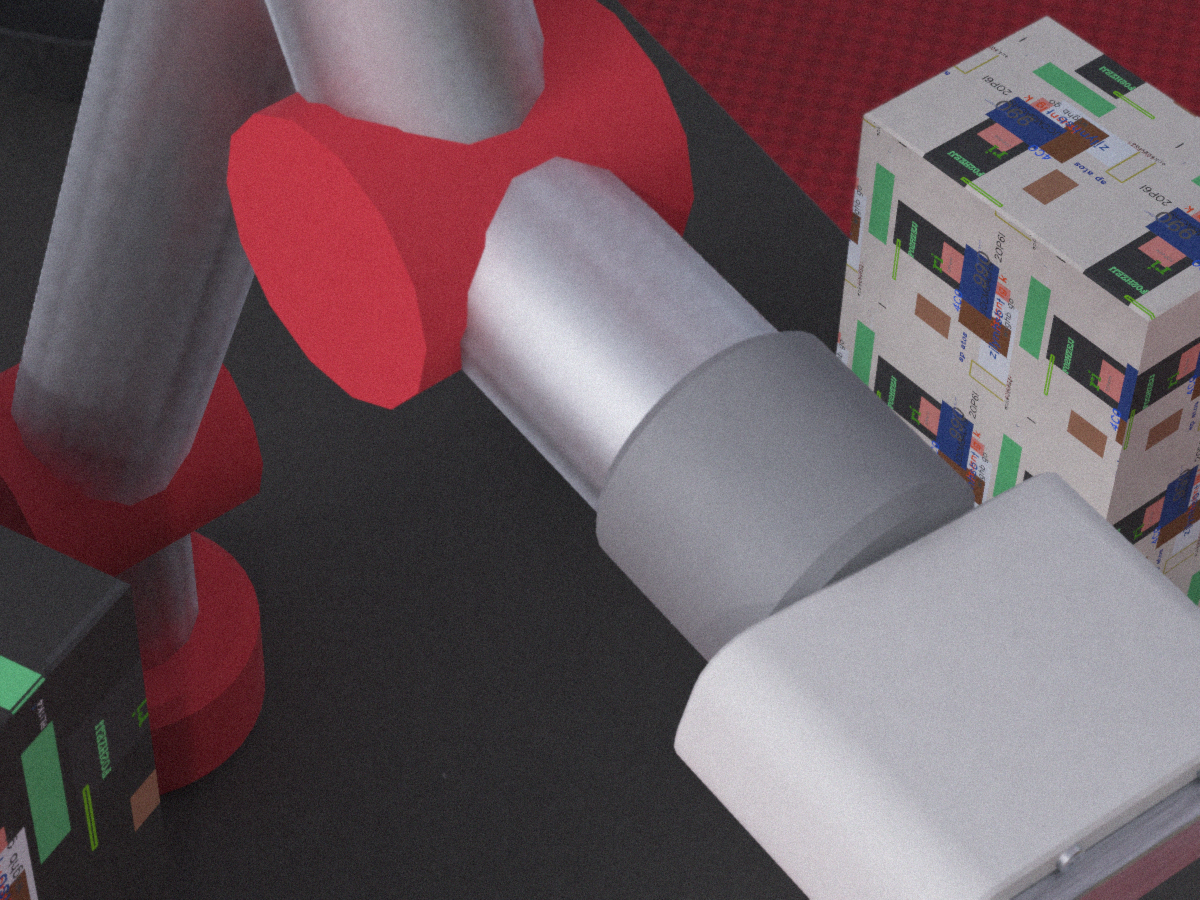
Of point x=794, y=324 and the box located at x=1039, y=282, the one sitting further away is point x=794, y=324.
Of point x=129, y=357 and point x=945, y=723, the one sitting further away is point x=129, y=357.
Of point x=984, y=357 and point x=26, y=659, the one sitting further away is point x=984, y=357.
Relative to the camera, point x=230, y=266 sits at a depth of 616 mm.
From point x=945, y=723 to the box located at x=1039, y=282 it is 277 mm.
